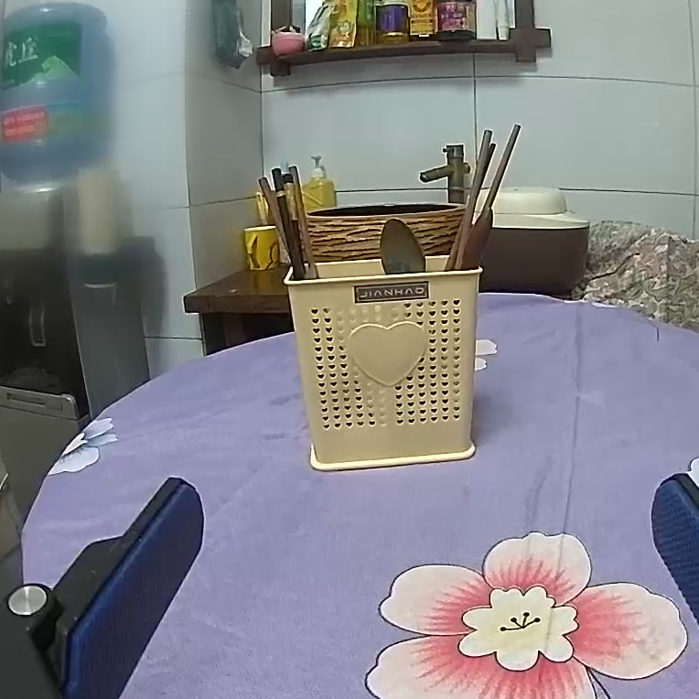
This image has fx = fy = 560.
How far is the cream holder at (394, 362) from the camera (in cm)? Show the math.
Actual size ≈ 13.0 cm
Opposite edges: (300, 368), (474, 355)
Apparent size = sqrt((474 - 300)^2 + (368 - 355)^2) = 174 px
Distance = focal length * actual size / apparent size = 560 * 13.0 / 174 = 41.8 cm
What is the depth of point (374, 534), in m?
0.35
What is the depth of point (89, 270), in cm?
95.4
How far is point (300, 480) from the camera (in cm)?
41.4
